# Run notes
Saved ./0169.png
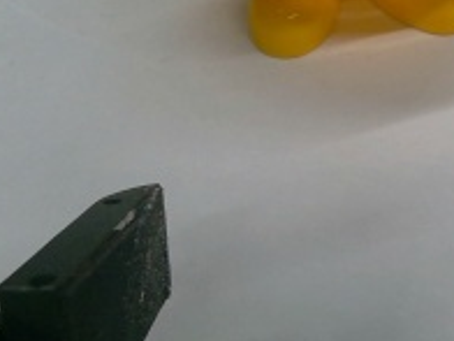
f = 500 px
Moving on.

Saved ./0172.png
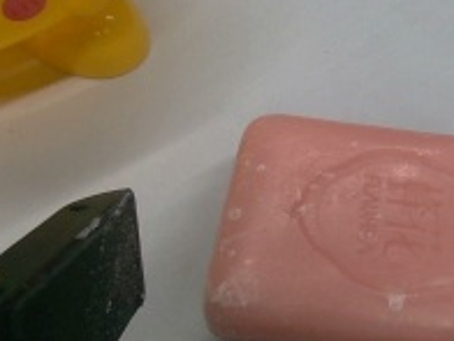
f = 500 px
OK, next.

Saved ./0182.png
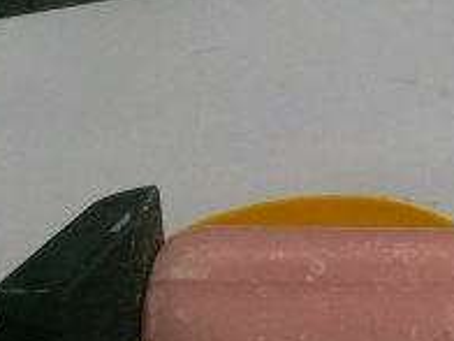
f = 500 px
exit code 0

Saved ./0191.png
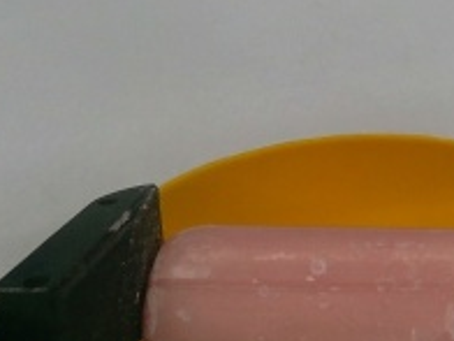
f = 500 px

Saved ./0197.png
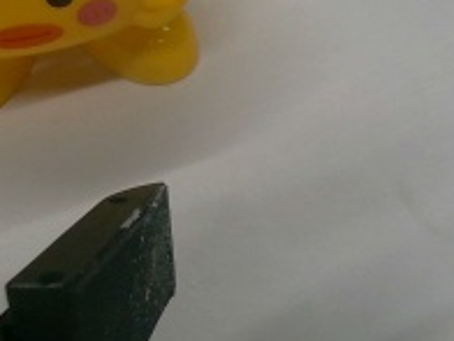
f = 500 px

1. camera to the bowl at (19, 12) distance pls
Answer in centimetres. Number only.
12.3
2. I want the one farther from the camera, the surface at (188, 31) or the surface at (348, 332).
surface at (188, 31)
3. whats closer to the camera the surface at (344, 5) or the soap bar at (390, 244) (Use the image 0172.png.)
soap bar at (390, 244)
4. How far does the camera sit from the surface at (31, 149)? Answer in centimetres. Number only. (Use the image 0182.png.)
25.6
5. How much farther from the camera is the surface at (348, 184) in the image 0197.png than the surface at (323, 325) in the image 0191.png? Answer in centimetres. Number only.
7.6
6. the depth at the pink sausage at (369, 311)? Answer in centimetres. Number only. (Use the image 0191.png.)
7.3
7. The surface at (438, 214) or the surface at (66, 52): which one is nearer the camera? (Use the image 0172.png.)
surface at (438, 214)
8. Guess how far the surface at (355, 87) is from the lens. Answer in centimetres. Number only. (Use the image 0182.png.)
26.3
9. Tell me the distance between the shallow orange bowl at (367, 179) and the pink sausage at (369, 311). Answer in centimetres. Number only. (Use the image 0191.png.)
5.8
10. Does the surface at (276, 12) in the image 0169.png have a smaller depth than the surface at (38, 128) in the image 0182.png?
Yes.
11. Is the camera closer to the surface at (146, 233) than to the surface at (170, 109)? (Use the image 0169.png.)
Yes.
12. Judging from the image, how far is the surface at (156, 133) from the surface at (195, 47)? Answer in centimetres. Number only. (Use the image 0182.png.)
6.1
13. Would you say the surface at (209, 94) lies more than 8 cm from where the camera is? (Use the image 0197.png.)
Yes.
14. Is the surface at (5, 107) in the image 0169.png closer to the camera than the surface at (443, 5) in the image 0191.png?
Yes.
